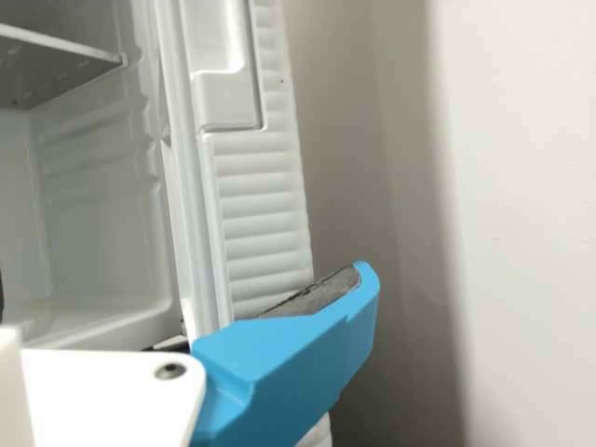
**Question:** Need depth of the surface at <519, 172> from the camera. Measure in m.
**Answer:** About 0.150 m

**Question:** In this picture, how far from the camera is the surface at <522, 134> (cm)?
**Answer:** About 14.8 cm

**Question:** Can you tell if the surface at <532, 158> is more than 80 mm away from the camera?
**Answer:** Yes

